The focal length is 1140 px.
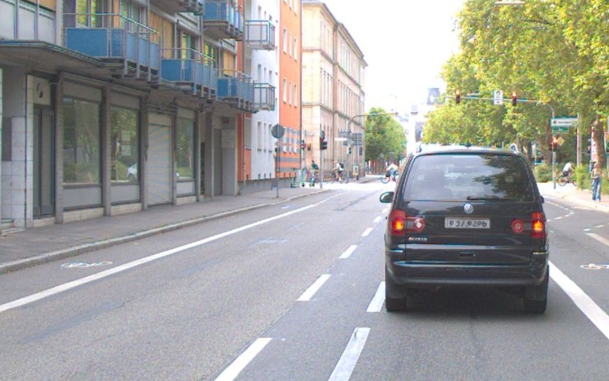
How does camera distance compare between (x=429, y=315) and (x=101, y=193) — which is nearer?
(x=429, y=315)

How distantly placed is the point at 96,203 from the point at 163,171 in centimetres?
753

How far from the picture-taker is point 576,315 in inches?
467

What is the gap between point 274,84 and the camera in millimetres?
62494

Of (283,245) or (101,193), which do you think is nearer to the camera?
(283,245)

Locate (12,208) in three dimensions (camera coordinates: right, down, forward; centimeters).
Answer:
(-633, 37, 2603)

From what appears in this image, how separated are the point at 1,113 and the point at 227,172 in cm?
2775

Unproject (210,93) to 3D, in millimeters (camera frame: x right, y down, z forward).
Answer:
(-3114, -3090, 38834)

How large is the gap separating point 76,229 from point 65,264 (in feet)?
23.0

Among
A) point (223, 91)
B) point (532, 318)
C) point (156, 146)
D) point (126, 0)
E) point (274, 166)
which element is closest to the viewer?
point (532, 318)

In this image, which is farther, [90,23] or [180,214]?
[180,214]

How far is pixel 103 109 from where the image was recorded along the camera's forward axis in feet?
105

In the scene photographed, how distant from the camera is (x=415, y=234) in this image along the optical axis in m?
11.3

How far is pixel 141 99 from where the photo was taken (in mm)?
35917

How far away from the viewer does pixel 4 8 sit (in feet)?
81.8

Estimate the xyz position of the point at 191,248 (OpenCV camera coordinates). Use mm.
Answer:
(-2176, 1079, 22752)

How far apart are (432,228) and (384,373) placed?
2859 mm

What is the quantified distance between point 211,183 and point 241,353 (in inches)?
1464

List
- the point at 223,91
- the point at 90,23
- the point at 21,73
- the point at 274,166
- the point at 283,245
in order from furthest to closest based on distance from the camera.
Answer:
the point at 274,166 → the point at 223,91 → the point at 90,23 → the point at 21,73 → the point at 283,245

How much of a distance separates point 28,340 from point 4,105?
15.5 m

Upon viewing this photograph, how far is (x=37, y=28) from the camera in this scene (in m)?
26.8

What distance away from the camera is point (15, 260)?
1962cm

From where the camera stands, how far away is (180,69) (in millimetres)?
36198
